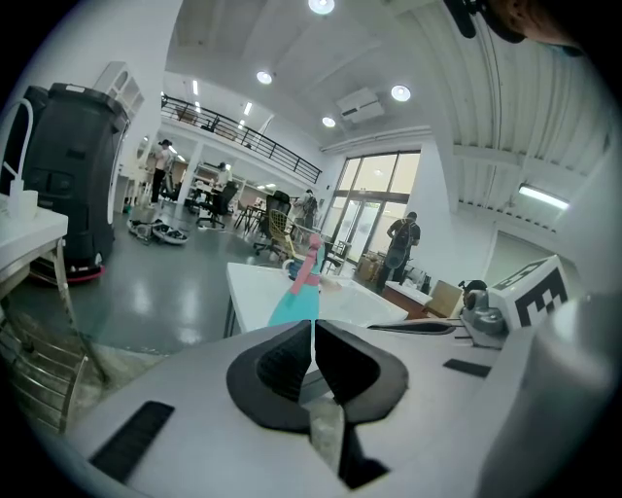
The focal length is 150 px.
Query: distance from camera to the spray bottle seen at (292, 305) in meters?
Result: Its depth is about 0.20 metres.
Query: distance from the surface at (290, 150) to the surface at (230, 240) in meters?
Result: It's about 4.86 metres.
Query: For this image, is the surface at (435, 235) less than 5.4 metres away from the camera? Reply YES or NO.
Result: YES
Query: What's the z-distance of the surface at (230, 240) from the camera in meters?
Result: The surface at (230, 240) sits about 2.49 metres away.
Query: The surface at (285, 114) — depth in meters?
Result: 4.31 metres or so.
Query: What distance separates the surface at (290, 150) from the camera in meters?
Result: Its depth is about 5.33 metres.
